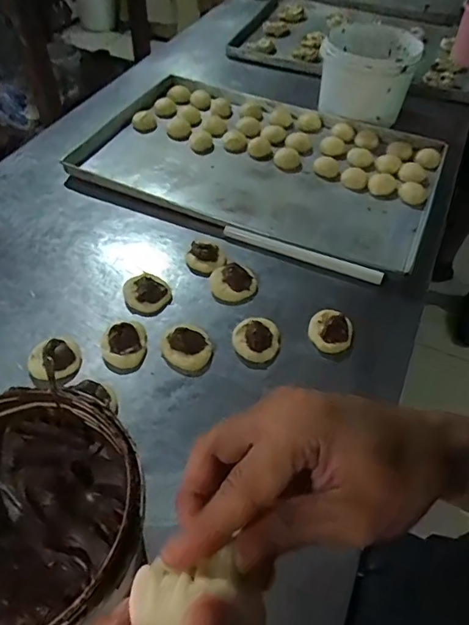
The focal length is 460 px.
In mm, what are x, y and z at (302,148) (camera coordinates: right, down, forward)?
(150, -364, 1014)

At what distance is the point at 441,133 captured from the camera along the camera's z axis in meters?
1.25

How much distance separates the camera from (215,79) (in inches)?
54.43

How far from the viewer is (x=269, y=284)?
765 mm

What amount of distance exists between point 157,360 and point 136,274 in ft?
0.60

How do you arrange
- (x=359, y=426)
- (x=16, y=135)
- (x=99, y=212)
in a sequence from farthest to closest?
(x=16, y=135), (x=99, y=212), (x=359, y=426)

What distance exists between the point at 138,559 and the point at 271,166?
31.85 inches

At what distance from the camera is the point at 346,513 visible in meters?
0.20

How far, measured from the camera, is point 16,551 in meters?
0.44

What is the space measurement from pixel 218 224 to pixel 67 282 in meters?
0.29

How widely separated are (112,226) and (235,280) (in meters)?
0.28

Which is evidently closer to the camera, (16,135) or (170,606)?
(170,606)

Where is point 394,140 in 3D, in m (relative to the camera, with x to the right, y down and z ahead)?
(0.353, -0.380, 1.011)

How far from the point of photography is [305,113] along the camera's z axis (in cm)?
107.9

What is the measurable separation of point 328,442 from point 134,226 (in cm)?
73.5

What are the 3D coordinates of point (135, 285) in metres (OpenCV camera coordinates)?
(-0.160, -0.043, 0.744)

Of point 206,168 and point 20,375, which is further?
point 206,168

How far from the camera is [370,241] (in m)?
0.84

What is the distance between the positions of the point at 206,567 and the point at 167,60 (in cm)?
149.7

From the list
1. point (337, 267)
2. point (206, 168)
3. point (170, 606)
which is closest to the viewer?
point (170, 606)

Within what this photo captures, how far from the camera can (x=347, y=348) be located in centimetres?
68.4

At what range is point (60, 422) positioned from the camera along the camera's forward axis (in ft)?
1.59

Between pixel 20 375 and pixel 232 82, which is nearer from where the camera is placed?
pixel 20 375
